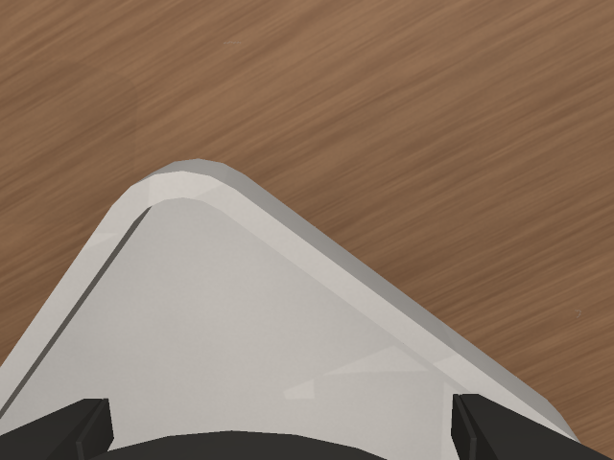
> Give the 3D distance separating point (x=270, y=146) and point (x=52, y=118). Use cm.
4.9 cm
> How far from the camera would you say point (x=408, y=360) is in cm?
14.2 cm
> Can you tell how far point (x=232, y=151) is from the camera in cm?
13.2 cm
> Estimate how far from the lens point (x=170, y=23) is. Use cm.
12.4 cm
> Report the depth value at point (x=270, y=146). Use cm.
13.1 cm
